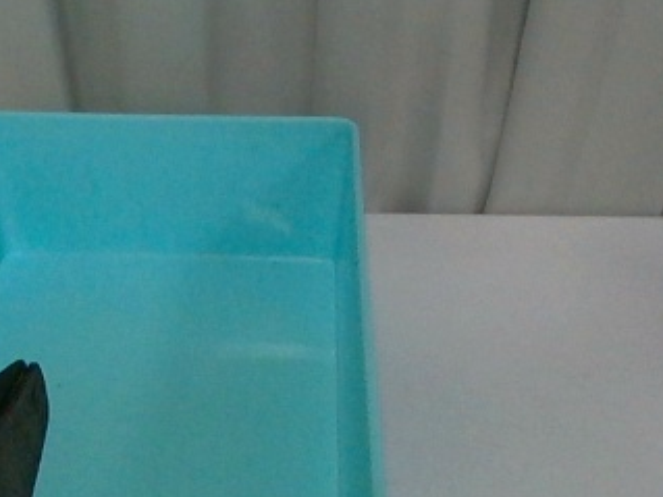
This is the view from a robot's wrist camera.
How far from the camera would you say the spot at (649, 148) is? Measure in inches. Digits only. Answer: 23
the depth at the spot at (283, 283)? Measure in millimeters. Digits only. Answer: 530
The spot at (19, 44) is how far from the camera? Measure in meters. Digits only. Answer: 0.50
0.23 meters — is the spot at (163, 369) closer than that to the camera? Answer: No.
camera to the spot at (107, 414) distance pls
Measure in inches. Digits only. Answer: 17
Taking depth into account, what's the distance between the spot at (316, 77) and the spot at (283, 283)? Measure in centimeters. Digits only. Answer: 14
